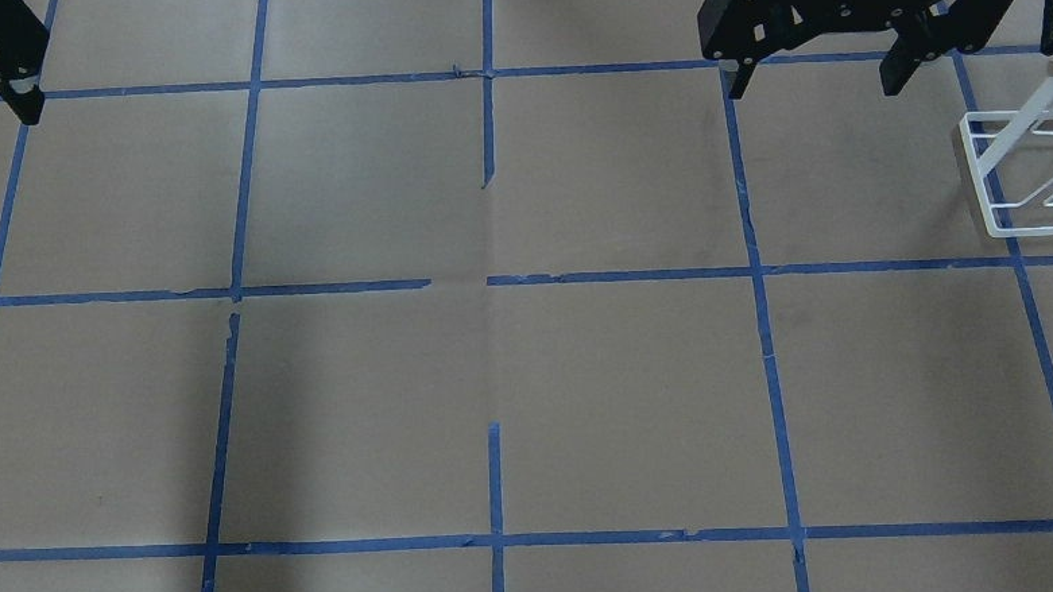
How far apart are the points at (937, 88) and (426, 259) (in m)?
0.540
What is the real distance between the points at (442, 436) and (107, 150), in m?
0.467
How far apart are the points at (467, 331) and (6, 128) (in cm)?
54.3
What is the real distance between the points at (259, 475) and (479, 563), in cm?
20.5
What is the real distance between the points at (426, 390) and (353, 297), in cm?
11.7
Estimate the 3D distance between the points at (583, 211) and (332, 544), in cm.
38.5
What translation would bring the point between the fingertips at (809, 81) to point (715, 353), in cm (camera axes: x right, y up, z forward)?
1.8, -17.9, 28.3
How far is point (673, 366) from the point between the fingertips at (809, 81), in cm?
33.9
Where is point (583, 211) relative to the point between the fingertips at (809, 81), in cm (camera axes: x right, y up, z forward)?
-9.3, -4.5, 34.9
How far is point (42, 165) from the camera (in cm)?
96.3
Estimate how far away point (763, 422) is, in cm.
81.4
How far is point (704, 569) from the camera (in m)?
0.766
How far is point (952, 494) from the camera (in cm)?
77.9
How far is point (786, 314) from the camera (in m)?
0.858
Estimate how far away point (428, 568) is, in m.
0.776
